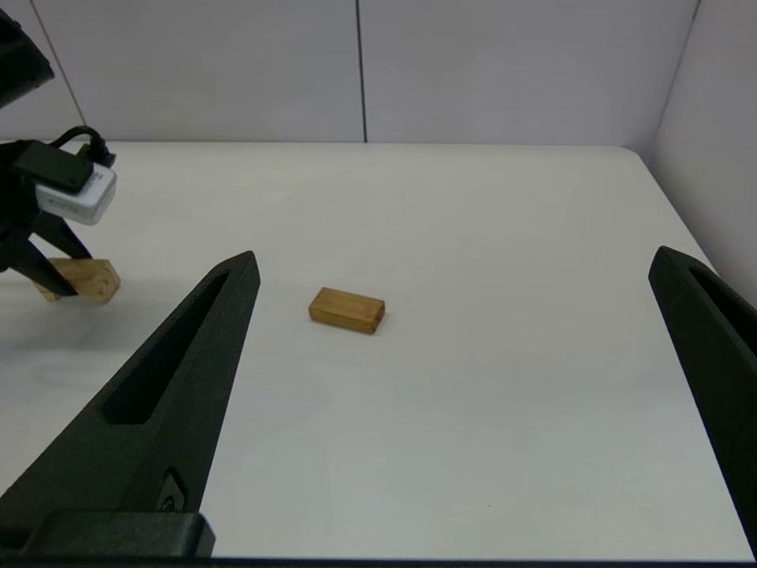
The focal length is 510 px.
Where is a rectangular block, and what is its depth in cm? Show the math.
Position in the image: (346, 310)
Edges: (312, 302), (382, 318)
Span in the image = sqrt((382 - 312)**2 + (318 - 302)**2) = 72 px
True span ~ 5.8 cm
Distance = focal length * true span / span in the image = 510 * 5.8 / 72 = 41.1 cm
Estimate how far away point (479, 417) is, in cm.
33.8
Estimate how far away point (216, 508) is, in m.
0.290
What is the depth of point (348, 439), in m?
0.326
